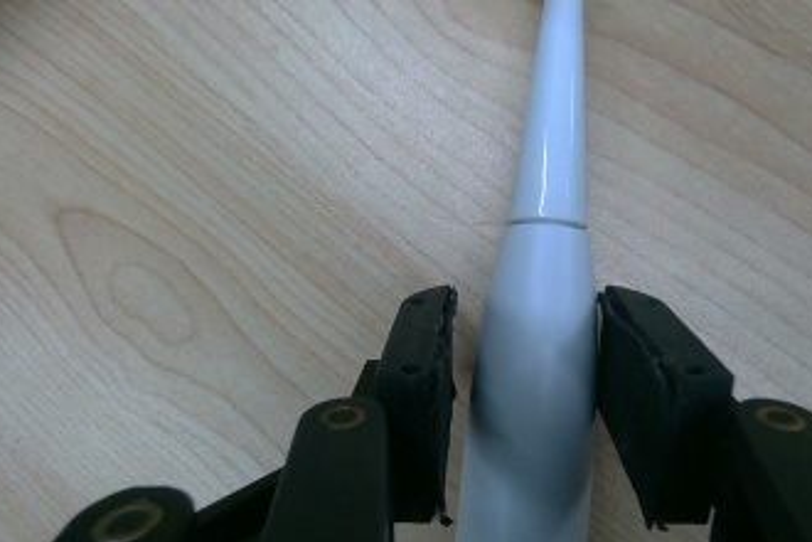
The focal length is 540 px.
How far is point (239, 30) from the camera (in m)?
0.125
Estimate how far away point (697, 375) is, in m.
0.067
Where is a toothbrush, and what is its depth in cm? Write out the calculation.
Pixel: (522, 511)
Edges: (491, 293), (594, 301)
Apparent span = sqrt((594 - 491)**2 + (301 - 293)**2) = 103 px
Physical span ~ 1.7 cm
Depth = focal length * physical span / apparent span = 540 * 1.7 / 103 = 8.9 cm
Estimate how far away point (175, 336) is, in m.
0.122
